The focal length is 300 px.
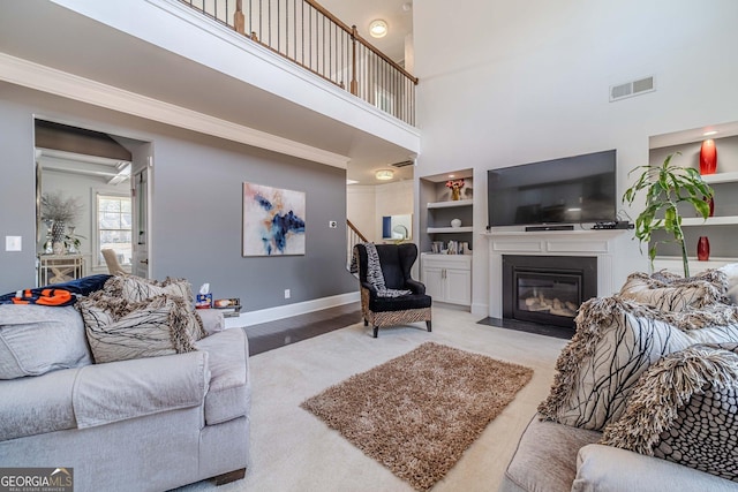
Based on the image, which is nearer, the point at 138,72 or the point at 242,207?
the point at 138,72

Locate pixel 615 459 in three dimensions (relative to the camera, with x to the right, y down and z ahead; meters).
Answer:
(0.55, 0.48, 0.66)

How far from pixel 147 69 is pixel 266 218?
2.03m

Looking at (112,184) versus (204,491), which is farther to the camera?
(112,184)

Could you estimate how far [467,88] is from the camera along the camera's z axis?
14.6 ft

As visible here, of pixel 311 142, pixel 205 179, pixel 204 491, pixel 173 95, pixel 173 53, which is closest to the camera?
pixel 204 491

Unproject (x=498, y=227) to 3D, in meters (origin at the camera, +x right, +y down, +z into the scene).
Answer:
(1.79, -0.25, 4.07)

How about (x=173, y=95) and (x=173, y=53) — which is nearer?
(x=173, y=53)

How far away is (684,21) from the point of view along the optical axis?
9.95 feet

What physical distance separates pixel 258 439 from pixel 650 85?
4859mm

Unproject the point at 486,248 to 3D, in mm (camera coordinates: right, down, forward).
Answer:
(1710, 34, 4320)

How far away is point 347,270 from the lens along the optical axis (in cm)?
541

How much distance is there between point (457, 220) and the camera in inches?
191

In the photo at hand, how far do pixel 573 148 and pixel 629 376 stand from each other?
12.0 feet

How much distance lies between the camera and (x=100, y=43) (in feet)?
7.22

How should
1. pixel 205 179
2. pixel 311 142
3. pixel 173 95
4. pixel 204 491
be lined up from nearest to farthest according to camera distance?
pixel 204 491, pixel 173 95, pixel 205 179, pixel 311 142

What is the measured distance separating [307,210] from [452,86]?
2.99 metres

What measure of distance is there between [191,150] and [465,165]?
3.70m

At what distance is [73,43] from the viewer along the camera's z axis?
221cm

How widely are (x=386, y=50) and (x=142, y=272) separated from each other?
253 inches

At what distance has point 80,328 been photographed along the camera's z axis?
1261 mm

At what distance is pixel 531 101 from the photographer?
3939 millimetres

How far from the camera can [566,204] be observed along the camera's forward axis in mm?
3547
